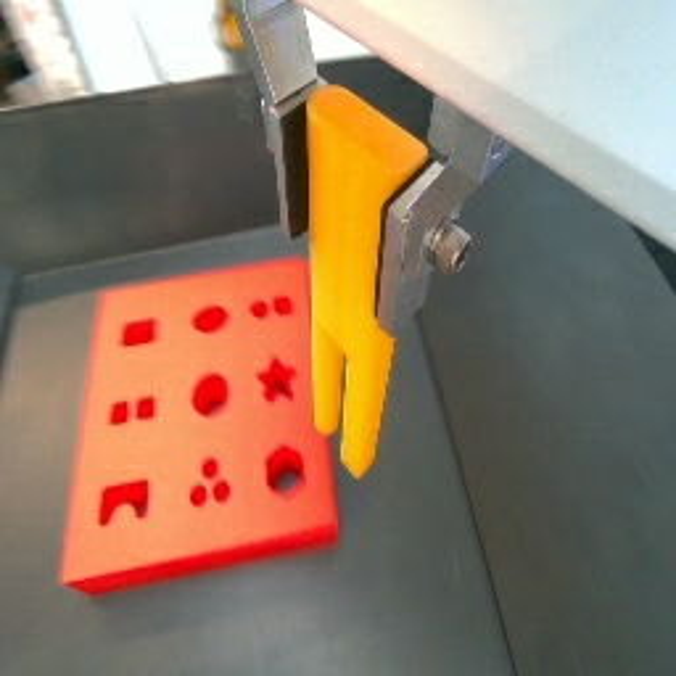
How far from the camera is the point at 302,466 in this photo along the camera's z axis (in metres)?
0.380

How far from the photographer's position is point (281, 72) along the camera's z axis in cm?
12.1

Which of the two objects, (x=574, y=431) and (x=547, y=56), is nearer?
(x=547, y=56)

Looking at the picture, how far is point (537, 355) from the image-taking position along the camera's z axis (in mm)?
375

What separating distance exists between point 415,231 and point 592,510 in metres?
0.306

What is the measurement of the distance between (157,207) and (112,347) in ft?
0.523

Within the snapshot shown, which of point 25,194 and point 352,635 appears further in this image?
point 25,194

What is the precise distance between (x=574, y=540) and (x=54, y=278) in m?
0.614

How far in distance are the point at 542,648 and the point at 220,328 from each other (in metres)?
0.362

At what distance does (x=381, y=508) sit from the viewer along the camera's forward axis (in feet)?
1.326

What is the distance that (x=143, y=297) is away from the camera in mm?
452

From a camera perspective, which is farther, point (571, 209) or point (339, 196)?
point (571, 209)

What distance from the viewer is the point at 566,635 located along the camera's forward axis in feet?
1.039

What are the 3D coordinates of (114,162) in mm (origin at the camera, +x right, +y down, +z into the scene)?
(-251, -154, 477)

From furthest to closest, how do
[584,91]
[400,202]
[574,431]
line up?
[574,431]
[400,202]
[584,91]

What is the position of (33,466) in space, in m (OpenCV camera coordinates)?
(-0.308, 0.100, 0.423)

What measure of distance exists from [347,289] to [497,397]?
29.7 cm

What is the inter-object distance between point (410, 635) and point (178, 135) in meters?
0.462

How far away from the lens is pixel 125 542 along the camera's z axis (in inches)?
13.54

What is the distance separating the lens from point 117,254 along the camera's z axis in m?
0.539

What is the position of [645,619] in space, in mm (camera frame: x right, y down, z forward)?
(219, 147, 284)

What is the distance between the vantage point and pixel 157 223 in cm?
52.7

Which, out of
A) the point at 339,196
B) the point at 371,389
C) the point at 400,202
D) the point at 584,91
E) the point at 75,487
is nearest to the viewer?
the point at 584,91
